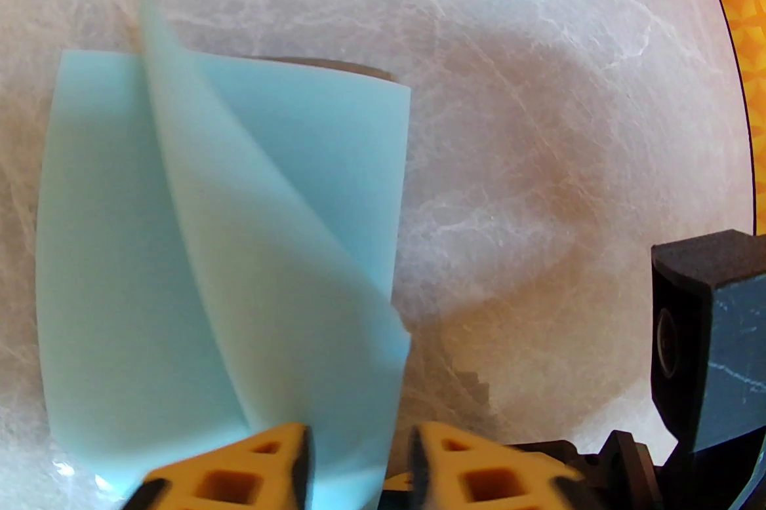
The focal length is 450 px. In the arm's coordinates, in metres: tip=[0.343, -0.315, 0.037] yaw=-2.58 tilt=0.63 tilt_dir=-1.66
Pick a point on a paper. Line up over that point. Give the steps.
Paper: pixel (120, 282)
Where the gripper would land: (304, 400)
Offset right in the picture ≈ -0.043 m
Offset up in the picture ≈ 0.029 m
Picture right, in the arm's axes = (cos(yaw), sin(yaw)) = (cos(-2.58), sin(-2.58)) = (-0.846, -0.533)
Picture up, in the arm's axes = (-sin(yaw), cos(yaw)) = (0.533, -0.846)
Move = offset right × picture right + offset up × picture up = -0.043 × (-0.846, -0.533) + 0.029 × (0.533, -0.846) = (0.052, -0.002) m
Target = tip + move = (0.343, -0.315) + (0.052, -0.002) = (0.395, -0.317) m
Distance to move = √(0.052² + (-0.002)²) = 0.052 m
Lined up before moving (within 0.02 m)? 0.052 ≥ 0.02, so no
